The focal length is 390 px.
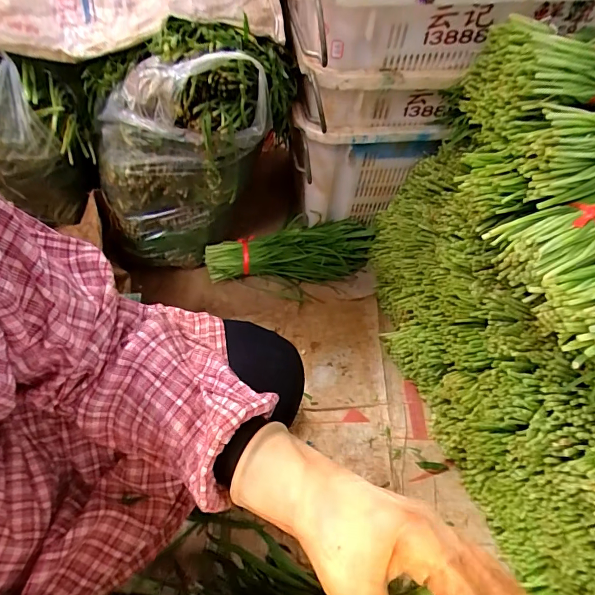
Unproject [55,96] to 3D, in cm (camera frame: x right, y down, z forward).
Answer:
(-40.4, -33.6, 65.7)

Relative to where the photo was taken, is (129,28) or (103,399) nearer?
(103,399)

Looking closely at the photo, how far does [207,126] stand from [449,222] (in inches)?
18.16

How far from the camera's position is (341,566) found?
233mm

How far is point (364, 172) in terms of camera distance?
2.763 feet

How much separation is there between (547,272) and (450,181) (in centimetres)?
31.0

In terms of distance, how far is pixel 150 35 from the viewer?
2.025ft

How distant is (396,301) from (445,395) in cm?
23.8

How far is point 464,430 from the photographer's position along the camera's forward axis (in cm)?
70.4

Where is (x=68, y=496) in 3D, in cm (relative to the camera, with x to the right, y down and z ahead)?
(-21.5, 18.7, 36.8)

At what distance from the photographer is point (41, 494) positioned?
34.1cm

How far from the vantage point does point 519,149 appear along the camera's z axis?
20.99 inches

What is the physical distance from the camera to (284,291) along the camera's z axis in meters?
0.968

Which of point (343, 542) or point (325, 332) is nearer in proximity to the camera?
point (343, 542)

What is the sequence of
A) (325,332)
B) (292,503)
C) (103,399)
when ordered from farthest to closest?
(325,332) → (103,399) → (292,503)

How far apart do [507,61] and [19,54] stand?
74.6 centimetres

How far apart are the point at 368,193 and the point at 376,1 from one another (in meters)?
0.378

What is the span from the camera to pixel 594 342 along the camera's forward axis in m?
0.452

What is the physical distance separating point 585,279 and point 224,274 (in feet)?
2.284

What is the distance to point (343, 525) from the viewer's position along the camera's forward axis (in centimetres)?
24.4

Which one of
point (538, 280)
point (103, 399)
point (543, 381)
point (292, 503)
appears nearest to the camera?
point (292, 503)

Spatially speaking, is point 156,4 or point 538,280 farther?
point 156,4

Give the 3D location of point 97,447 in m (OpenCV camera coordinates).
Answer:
(-0.192, 0.144, 0.377)
